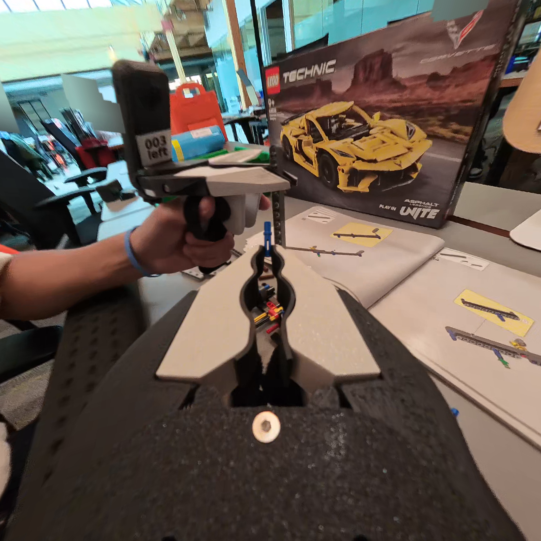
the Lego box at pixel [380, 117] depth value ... 35.1 cm.
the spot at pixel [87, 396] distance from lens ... 21.6 cm.
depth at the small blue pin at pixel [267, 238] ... 14.4 cm.
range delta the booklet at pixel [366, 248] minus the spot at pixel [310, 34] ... -409.4 cm.
